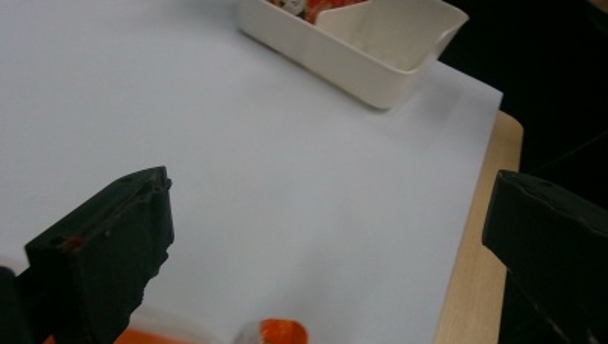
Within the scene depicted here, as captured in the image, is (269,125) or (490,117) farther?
(490,117)

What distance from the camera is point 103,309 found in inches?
2.40

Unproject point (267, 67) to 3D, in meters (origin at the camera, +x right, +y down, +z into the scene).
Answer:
(-0.039, -0.112, 0.351)

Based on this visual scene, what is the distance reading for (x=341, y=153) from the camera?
0.286 meters

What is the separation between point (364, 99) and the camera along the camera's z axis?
0.342 meters

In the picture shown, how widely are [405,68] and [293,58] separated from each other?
0.512 feet

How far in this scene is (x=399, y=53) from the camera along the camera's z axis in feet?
1.381

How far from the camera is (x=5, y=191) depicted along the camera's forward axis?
180 mm

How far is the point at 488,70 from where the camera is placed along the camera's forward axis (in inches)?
20.91

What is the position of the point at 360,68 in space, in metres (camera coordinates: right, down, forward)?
(0.055, -0.101, 0.323)

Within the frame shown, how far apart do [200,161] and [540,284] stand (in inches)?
8.21

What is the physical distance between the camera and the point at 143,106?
0.258m

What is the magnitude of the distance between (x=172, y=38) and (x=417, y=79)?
0.266 m

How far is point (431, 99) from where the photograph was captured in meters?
0.405

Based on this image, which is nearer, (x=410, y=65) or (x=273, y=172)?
(x=273, y=172)

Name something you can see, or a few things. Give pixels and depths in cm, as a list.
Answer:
- tray (355,56): 31.7 cm
- packet (275,335): 15.1 cm

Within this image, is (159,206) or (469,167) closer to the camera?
(159,206)

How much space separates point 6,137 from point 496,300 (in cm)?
35.9
